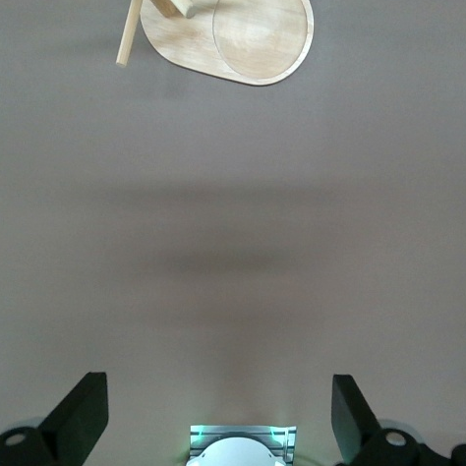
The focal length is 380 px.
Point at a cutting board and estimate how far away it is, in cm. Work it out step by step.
Location: (248, 40)
Opposite edges: (149, 41), (311, 41)
Size in pixels = 311 − 149 = 162 px
Actual size ≈ 20.5 cm
Distance = focal length × actual size / size in pixels = 380 × 20.5 / 162 = 48.1 cm
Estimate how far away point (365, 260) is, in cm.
59.3
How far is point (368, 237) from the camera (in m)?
0.582
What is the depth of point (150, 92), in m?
0.503
